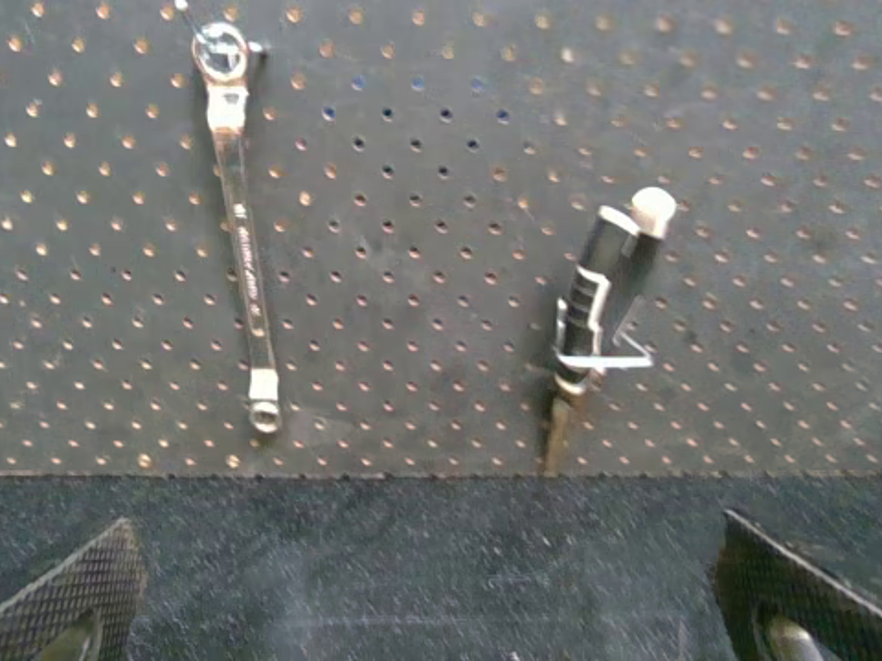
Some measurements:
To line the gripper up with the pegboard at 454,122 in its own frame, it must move thirty-nine millimetres up.
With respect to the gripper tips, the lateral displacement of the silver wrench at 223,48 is eighty-eight millimetres left.
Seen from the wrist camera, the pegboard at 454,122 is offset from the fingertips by five millimetres right.
